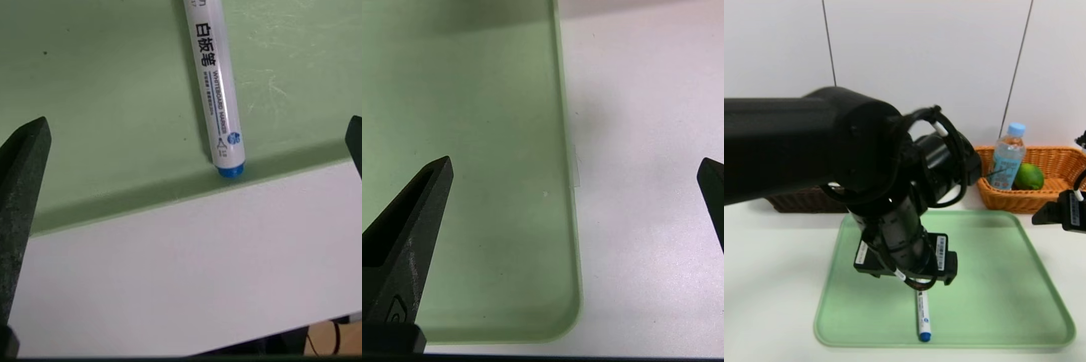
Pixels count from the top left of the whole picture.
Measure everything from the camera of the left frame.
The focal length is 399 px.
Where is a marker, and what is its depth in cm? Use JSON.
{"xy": [215, 63], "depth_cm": 17.2}
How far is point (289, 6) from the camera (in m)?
0.180
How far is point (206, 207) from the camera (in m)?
0.225
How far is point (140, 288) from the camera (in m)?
0.245
